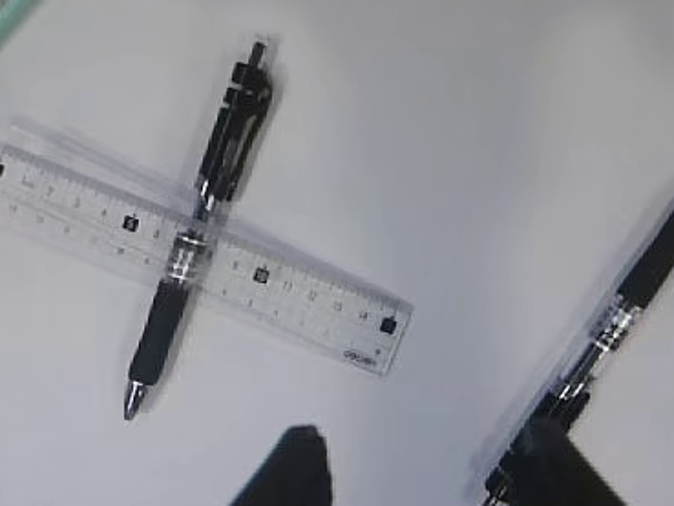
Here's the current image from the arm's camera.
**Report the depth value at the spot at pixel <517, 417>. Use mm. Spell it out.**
three hundred twenty-three millimetres

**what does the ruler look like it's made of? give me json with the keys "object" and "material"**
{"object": "ruler", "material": "clear plastic"}

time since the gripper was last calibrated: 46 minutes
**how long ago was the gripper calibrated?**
46 minutes ago

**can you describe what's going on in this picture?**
a see-through ruler and a black click pen cross each other on a plain white surface, and another black pen is partly in view on the right. two dark gripper fingers poke in at the bottom, and a bit of something pale green shows in the top left corner.

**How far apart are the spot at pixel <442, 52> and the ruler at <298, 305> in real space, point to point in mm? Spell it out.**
one hundred seven millimetres

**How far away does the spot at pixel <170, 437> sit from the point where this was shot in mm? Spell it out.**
three hundred fifty-one millimetres

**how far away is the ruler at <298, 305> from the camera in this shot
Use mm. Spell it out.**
three hundred thirty-six millimetres

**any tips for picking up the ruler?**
grip it gently by its edges near the free right end, and go slowly so the thing it's crossing doesn't roll away.

